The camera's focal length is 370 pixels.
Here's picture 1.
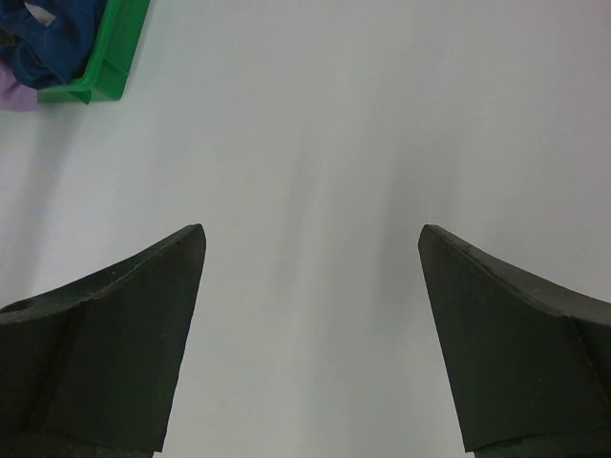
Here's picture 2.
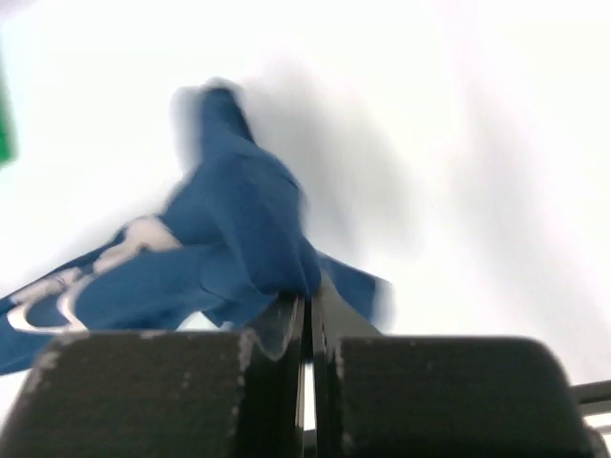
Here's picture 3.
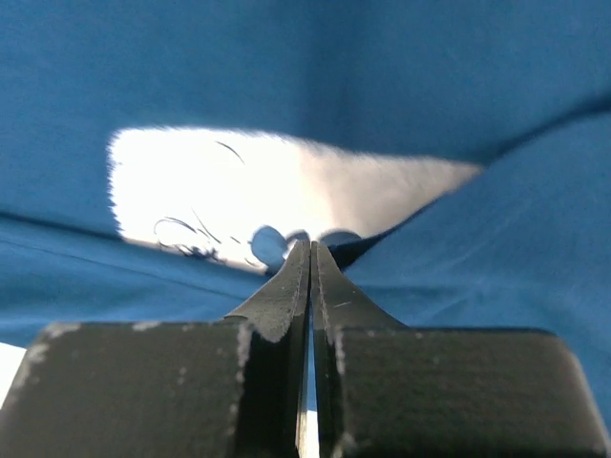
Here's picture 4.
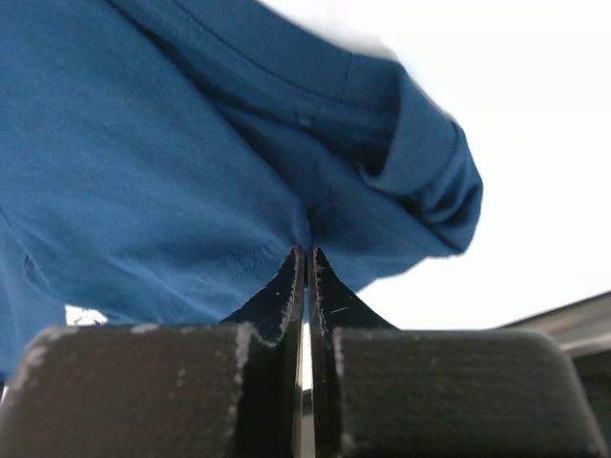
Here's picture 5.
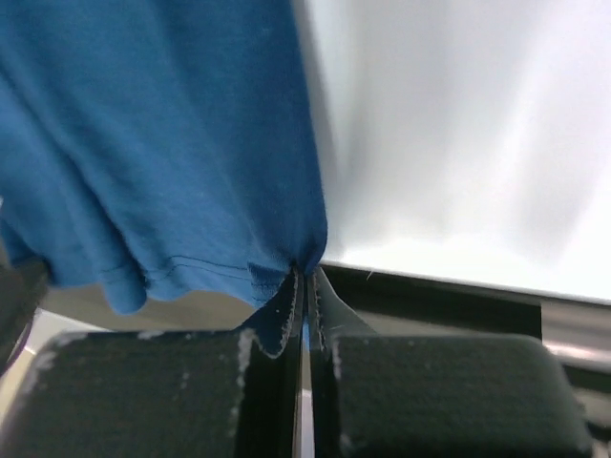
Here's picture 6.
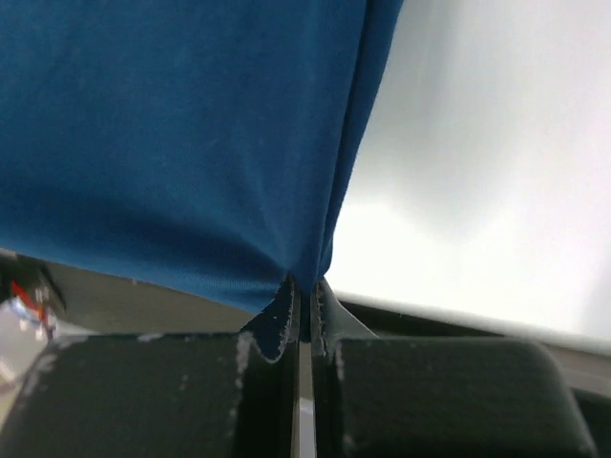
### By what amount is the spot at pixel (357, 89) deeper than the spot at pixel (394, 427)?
Approximately 131 mm.

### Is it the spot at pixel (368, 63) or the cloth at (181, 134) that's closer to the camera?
The spot at pixel (368, 63) is nearer.

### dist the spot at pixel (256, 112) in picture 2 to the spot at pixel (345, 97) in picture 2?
roughly 110 mm

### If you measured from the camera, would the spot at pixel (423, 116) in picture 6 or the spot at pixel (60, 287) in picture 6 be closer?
I'd say the spot at pixel (423, 116) in picture 6.

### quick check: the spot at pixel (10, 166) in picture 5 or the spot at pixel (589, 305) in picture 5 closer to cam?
The spot at pixel (589, 305) in picture 5, it seems.

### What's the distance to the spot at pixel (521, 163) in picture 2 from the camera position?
About 375 mm.

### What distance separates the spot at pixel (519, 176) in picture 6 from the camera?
It's 190 mm away.

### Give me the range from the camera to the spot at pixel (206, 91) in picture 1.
The depth is 443 mm.

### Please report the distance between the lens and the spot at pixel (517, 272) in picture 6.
222 mm.

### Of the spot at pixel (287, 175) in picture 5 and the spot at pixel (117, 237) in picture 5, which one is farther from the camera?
The spot at pixel (117, 237) in picture 5, I'd say.

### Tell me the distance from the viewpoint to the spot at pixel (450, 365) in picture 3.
I'd estimate 38 mm.

